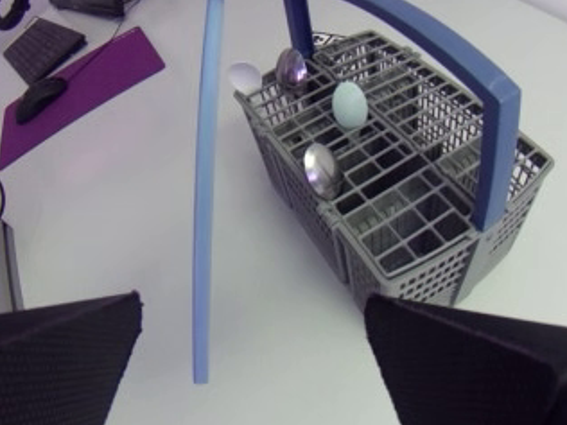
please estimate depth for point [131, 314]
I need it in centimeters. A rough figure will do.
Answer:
9
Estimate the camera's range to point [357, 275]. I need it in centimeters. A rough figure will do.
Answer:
26
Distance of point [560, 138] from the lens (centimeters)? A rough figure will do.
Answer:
38
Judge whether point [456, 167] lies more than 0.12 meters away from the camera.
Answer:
yes
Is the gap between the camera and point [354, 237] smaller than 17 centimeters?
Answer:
no
